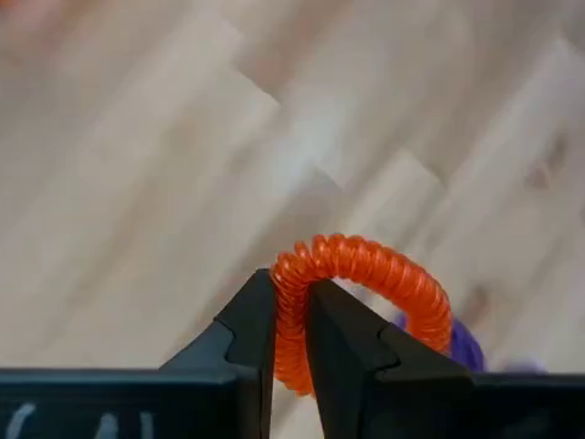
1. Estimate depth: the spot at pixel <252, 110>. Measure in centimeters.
25.7
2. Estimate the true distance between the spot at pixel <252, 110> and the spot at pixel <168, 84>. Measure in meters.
0.056
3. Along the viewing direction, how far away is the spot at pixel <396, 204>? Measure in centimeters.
27.5
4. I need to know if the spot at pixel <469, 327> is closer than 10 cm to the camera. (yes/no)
no
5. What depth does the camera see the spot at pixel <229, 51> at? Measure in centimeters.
25.7
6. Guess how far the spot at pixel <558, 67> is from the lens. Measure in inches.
12.2
